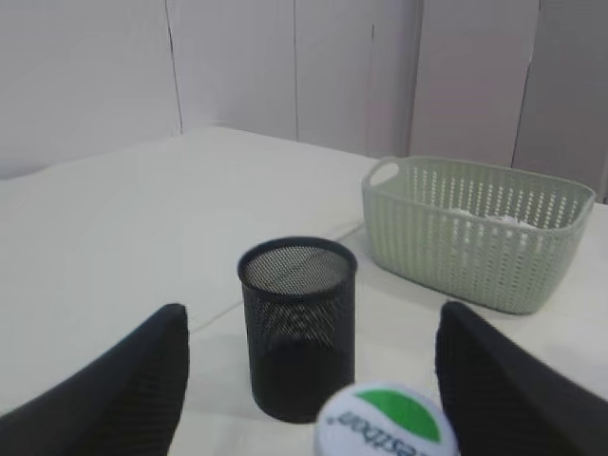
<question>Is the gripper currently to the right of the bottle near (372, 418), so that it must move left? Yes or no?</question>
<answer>No</answer>
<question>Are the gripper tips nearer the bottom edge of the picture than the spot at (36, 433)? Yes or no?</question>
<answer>No</answer>
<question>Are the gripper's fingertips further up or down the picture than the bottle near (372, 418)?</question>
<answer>Up</answer>
